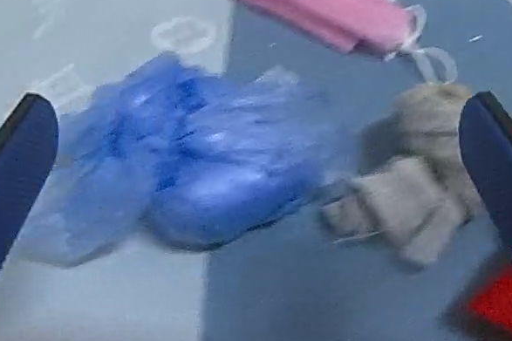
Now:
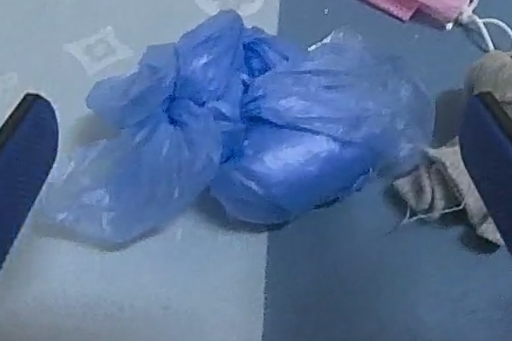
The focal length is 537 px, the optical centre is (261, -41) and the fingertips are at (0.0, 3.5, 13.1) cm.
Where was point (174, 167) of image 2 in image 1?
[117, 194]
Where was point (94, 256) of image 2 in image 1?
[53, 272]
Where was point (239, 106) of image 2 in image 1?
[173, 140]
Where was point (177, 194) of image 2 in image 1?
[121, 218]
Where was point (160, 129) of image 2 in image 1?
[105, 161]
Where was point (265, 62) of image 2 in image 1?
[201, 99]
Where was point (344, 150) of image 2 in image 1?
[269, 179]
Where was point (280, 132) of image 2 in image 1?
[208, 163]
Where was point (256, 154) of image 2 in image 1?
[188, 183]
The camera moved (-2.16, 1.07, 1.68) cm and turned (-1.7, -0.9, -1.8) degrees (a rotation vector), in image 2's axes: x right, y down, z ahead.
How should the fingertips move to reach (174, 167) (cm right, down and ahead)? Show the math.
In image 1: (117, 194)
Lens distortion: too large to triangulate
Depth ≈ 14.6 cm
Right of the camera ≈ -2.5 cm
Down from the camera ≈ 6.0 cm
From the fingertips = (right, down, depth) − fingertips = (-2.5, 6.0, 14.6) − (0.0, 3.5, 13.1) = (-2.5, 2.5, 1.5) cm
Between the fingers? no
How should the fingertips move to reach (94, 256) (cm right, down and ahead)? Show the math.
In image 1: (53, 272)
Lens distortion: too large to triangulate
Depth ≈ 14.6 cm
Right of the camera ≈ -5.3 cm
Down from the camera ≈ 9.4 cm
From the fingertips = (right, down, depth) − fingertips = (-5.3, 9.4, 14.6) − (0.0, 3.5, 13.1) = (-5.3, 5.9, 1.5) cm
Between the fingers? no
